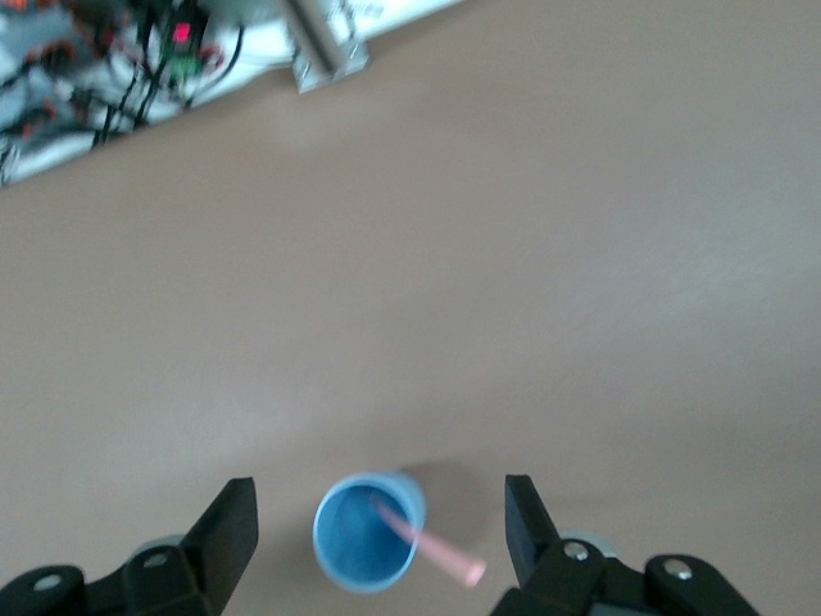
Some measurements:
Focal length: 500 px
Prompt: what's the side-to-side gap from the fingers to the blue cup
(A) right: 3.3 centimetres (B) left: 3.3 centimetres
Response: (B) left: 3.3 centimetres

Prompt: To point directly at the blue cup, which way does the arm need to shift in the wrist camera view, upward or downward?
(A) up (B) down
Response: (B) down

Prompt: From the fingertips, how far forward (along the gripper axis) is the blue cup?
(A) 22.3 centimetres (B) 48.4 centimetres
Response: (A) 22.3 centimetres

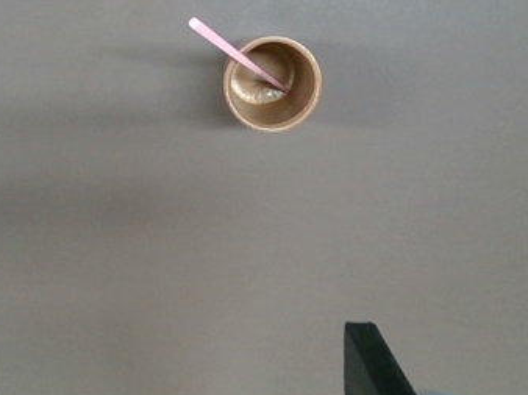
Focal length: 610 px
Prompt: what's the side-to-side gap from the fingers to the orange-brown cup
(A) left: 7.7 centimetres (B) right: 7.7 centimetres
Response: (B) right: 7.7 centimetres

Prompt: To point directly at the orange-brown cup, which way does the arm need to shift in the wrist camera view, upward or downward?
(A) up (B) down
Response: (A) up

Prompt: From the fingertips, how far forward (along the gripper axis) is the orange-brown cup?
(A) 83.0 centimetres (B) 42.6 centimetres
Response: (B) 42.6 centimetres

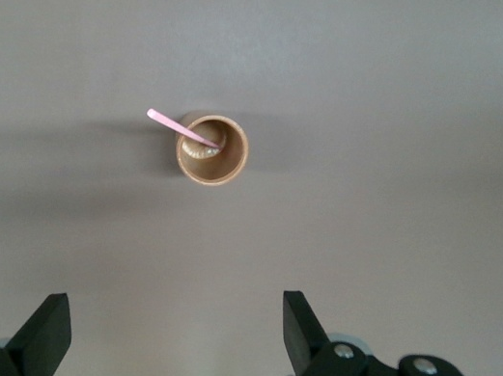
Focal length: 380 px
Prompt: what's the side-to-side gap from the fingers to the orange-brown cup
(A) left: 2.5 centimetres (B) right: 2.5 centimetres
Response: (B) right: 2.5 centimetres

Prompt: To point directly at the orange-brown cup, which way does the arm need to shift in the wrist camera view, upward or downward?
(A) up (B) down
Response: (A) up

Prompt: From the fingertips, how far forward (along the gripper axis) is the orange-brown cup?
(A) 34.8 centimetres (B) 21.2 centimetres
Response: (A) 34.8 centimetres

